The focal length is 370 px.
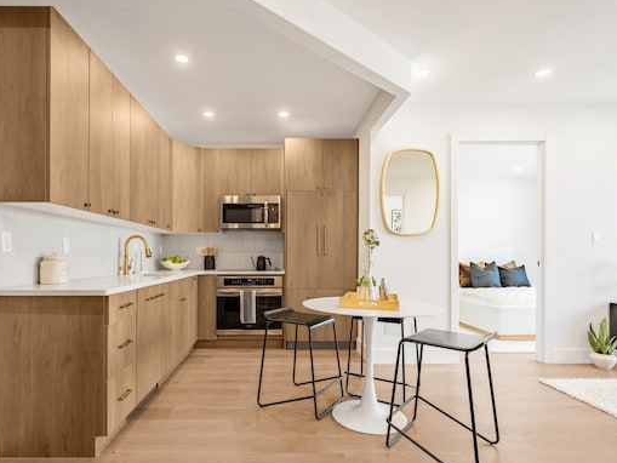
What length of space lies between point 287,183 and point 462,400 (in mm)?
2663

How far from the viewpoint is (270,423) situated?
2.36m

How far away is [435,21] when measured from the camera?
2358mm

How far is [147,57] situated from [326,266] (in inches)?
101

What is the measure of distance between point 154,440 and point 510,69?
12.1 feet

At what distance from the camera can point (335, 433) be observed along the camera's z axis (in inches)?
88.1

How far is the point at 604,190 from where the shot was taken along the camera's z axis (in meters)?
3.83

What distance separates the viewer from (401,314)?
2.14 m

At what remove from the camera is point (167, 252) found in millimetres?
4746

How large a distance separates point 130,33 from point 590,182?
4.33 m

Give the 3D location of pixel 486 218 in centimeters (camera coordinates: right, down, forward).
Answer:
(335, -24, 707)

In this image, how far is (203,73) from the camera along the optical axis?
2.93 meters

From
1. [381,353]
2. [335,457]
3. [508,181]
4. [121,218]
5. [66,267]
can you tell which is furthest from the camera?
[508,181]

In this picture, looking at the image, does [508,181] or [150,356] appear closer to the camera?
[150,356]

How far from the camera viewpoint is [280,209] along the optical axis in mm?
4510

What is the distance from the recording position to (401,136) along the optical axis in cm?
379

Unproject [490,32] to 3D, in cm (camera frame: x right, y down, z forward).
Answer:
(120, -132, 249)

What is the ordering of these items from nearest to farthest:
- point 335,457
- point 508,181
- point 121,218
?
point 335,457
point 121,218
point 508,181

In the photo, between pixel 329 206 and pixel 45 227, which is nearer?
pixel 45 227

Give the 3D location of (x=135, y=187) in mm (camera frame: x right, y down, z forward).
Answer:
(-1428, -364, 3055)

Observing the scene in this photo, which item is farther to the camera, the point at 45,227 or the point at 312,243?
the point at 312,243

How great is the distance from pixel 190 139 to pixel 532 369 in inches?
178

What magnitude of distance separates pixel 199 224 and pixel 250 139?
125 cm
